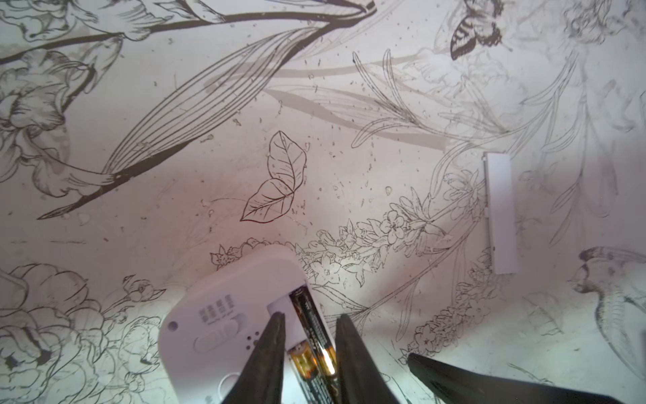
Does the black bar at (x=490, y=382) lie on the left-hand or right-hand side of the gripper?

Right

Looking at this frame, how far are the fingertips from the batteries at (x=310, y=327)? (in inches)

Approximately 1.1 inches

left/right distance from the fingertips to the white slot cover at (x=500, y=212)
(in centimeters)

16.2 centimeters to the right

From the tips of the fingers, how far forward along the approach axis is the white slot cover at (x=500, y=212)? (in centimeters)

Approximately 10.5 centimeters

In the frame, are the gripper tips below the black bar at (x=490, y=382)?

No

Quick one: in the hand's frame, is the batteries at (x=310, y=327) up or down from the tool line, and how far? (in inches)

0.9 inches down

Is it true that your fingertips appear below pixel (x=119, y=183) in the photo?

Yes

